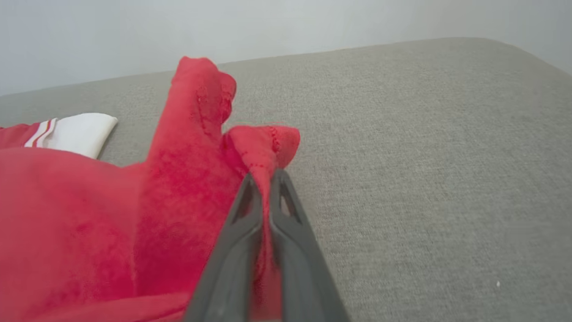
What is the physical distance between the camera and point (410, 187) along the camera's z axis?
0.638ft

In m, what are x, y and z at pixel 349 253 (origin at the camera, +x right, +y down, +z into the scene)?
(0.035, 0.051, 0.163)

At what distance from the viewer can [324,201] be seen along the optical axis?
0.19m

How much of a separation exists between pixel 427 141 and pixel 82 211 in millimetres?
230

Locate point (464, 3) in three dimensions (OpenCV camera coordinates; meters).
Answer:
(0.313, -0.276, 0.530)

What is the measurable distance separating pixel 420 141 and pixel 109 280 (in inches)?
8.61

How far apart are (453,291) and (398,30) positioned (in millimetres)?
523

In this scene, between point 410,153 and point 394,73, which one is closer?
point 410,153

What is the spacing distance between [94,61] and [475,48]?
64.4cm

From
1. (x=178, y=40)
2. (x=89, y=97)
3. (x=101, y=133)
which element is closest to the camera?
(x=101, y=133)

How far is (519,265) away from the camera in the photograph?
15.1 centimetres

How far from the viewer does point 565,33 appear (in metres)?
0.56

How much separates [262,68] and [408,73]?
16.8 cm

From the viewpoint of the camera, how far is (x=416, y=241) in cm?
16.5

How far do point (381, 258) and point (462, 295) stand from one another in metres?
0.04

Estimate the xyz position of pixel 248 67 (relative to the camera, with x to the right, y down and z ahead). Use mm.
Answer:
(-48, -119, 385)

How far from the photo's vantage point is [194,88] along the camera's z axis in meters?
0.13

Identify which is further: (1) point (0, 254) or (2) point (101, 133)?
(2) point (101, 133)

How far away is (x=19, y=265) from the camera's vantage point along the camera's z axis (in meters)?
0.13

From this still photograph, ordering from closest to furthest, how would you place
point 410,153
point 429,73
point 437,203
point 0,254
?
point 0,254 < point 437,203 < point 410,153 < point 429,73

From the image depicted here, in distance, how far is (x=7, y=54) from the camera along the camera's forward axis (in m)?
0.56

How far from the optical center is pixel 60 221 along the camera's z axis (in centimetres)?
14.5

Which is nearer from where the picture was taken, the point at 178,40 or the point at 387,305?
the point at 387,305
